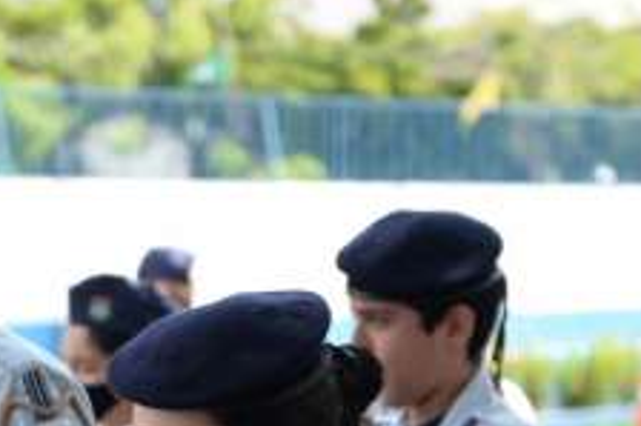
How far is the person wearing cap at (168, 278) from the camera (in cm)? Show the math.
Endpoints: (169, 246), (169, 309)
Physical span ≈ 26.0 cm
Span in pixels = 309 − 246 = 63 px
Focal length ≈ 2560 px
Distance from the camera = focal length × physical span / span in pixels = 2560 × 26.0 / 63 = 1056.5 cm
